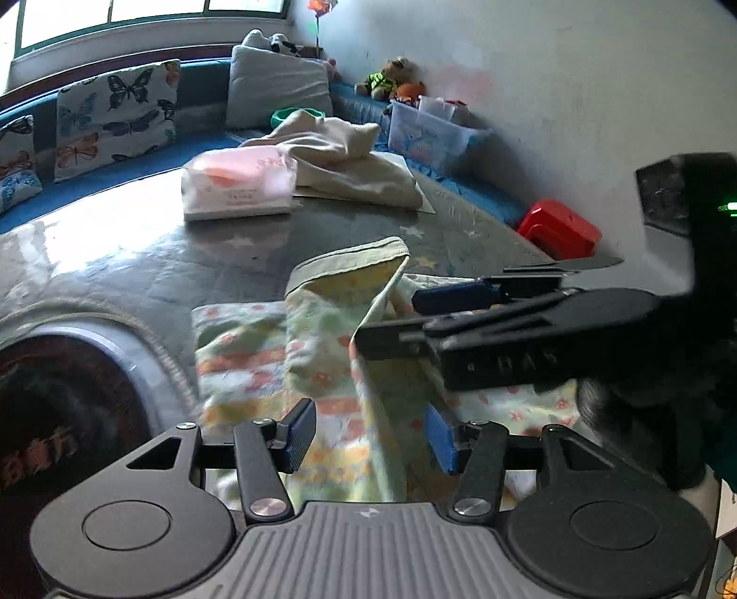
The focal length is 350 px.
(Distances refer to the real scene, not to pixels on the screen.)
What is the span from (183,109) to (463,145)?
1334mm

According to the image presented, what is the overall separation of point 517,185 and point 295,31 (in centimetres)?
202.2

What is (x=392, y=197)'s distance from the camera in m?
0.432

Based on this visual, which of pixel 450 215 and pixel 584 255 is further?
pixel 584 255

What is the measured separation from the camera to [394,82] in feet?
5.457

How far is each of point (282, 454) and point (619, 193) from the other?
5.188 ft

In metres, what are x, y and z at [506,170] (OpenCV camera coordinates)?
(0.648, -0.620, 1.490)

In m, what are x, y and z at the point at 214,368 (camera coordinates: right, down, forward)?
(-0.100, 0.044, 0.208)

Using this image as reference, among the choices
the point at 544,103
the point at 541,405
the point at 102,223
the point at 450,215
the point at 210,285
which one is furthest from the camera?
the point at 544,103

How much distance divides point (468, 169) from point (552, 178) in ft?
1.295

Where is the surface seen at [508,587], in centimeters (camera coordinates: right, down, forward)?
(2.1, 4.2, 3.6)

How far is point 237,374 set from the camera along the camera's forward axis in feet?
0.683

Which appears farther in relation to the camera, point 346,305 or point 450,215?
point 450,215

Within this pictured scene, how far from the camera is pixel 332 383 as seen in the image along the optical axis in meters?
0.212

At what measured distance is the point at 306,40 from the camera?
2.006 meters

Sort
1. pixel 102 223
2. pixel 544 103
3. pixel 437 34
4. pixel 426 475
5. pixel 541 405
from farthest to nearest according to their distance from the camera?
pixel 437 34
pixel 544 103
pixel 102 223
pixel 541 405
pixel 426 475

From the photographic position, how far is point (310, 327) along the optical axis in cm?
23.3

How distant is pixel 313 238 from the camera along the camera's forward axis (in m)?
0.350

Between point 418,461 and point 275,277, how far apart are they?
0.191 meters

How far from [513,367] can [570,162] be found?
5.063 ft

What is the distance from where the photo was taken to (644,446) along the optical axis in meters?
0.120

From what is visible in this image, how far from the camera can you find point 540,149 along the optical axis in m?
1.332
